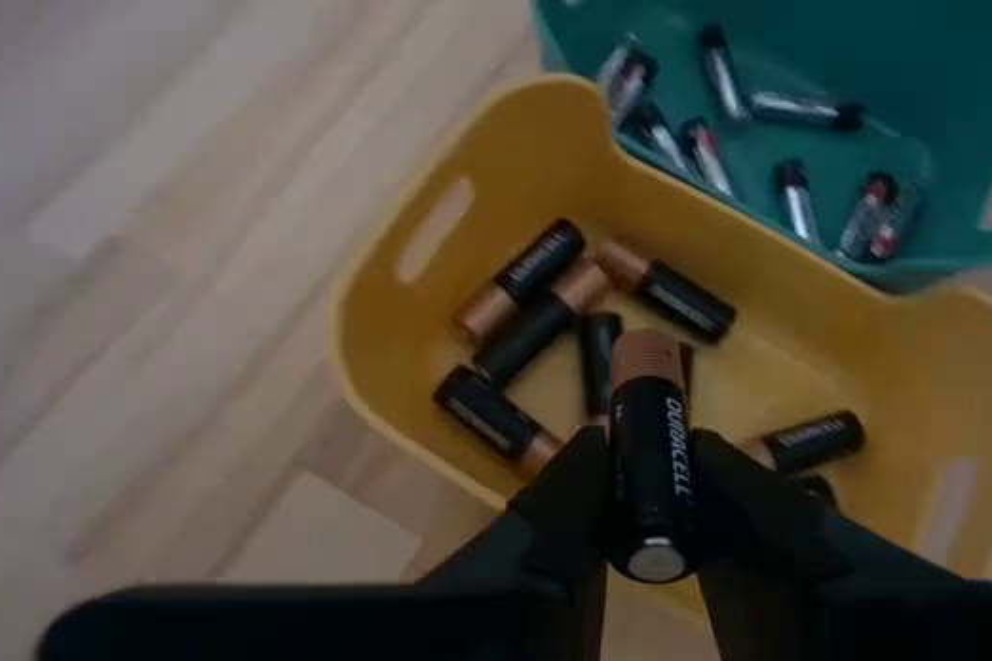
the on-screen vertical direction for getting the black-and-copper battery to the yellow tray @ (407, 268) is up
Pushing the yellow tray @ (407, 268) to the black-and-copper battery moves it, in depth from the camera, closer
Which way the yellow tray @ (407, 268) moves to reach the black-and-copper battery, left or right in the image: right.
